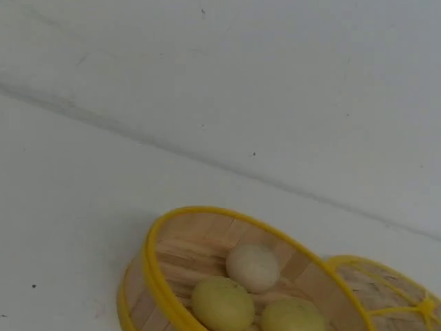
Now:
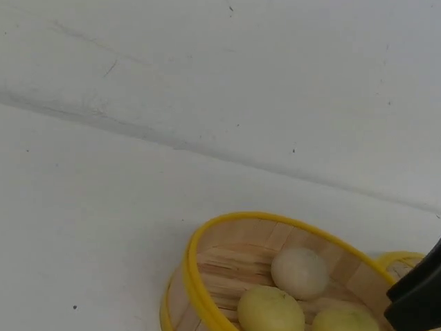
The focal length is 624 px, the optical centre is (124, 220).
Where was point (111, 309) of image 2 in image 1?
[70, 291]
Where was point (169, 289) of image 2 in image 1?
[128, 275]
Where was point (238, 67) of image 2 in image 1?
[206, 67]
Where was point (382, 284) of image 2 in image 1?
[329, 283]
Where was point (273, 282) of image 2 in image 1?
[227, 275]
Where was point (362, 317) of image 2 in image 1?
[308, 312]
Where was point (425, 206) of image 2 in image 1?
[375, 215]
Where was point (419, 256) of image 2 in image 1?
[365, 261]
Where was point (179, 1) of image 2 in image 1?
out of view
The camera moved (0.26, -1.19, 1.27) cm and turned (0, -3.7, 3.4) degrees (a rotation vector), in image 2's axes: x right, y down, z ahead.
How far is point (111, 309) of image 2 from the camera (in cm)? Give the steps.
Match in image 1: (70, 291)
Lens distortion: small
Corrected for the turn = (70, 291) rotated by (0, 3.7, -3.4) degrees = (115, 293)
Parallax in y = 293 - 309 = -16 px
Pixels from centre = 293 - 220 = 73 px
Depth = (focal length × move down - pixels from centre × move ahead) / parallax = (624 × (-1.19) - 73 × 1.27) / (-16) = (-742.56 - 92.71) / (-16) = -835.27 / (-16) = 52.2 cm
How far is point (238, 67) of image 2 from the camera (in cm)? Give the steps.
Match in image 1: (206, 67)
Lens distortion: small
Corrected for the turn = (206, 67) rotated by (0, 3.7, -3.4) degrees = (238, 60)
Parallax in y = 60 - 67 = -7 px, too small to triangulate
Depth by eye ≈ 73.8 cm
